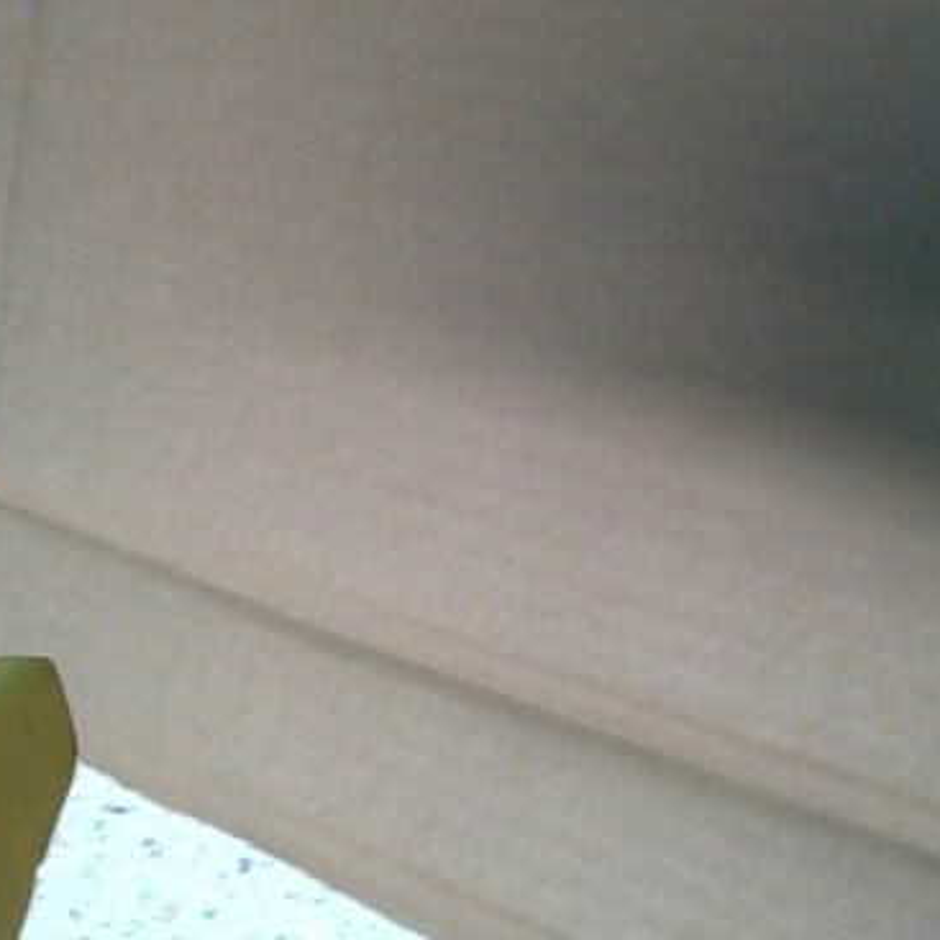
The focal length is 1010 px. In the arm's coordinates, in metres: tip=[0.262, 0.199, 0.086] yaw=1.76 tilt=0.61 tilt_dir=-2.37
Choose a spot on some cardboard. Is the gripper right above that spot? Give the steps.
Cardboard: at (610, 259)
Where the gripper would land: (724, 563)
Error right in the image ≈ -0.018 m
Error up in the image ≈ 0.050 m
Image right, in the arm's axes = (cos(yaw), sin(yaw)) = (cos(1.76), sin(1.76)) = (-0.188, 0.982)
Image up, in the arm's axes = (-sin(yaw), cos(yaw)) = (-0.982, -0.188)
Move = error right × image right + error up × image up = -0.018 × (-0.188, 0.982) + 0.050 × (-0.982, -0.188) = (-0.046, -0.027) m
Target = tip + move = (0.262, 0.199) + (-0.046, -0.027) = (0.216, 0.172) m
Length of the move = √((-0.046)² + (-0.027)²) = 0.053 m
Lined up (within 0.02 m)? 0.053 ≥ 0.02, so no
